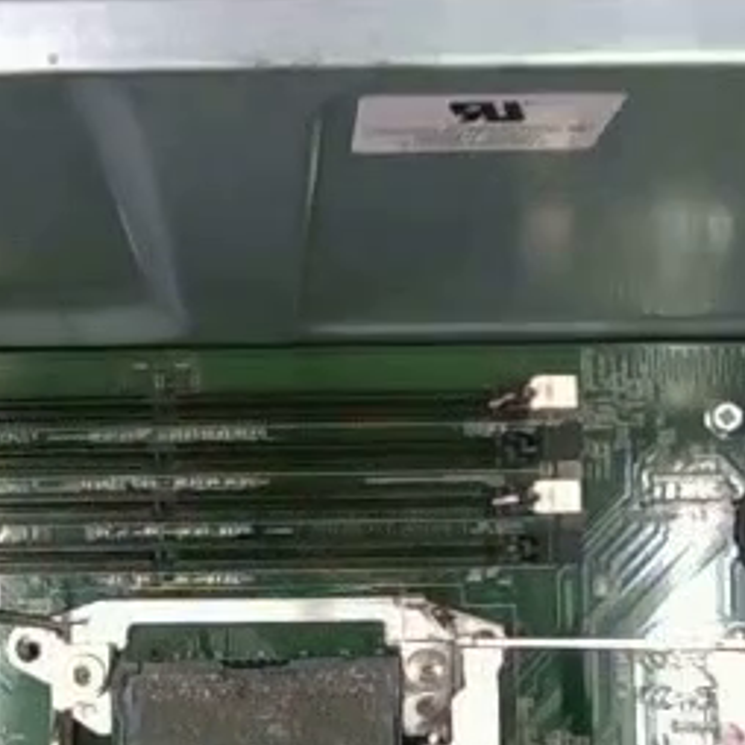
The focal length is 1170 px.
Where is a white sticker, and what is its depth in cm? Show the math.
Pixel: (482, 127)
Endpoints: (353, 125), (611, 121)
Span in the image = √((611 − 353)² + (125 − 121)²) = 258 px
Real span ≈ 3.0 cm
Depth = focal length × real span / span in the image = 1170 × 3.0 / 258 = 13.6 cm
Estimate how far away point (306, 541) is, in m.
0.242
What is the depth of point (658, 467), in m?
0.244
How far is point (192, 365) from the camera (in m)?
0.246
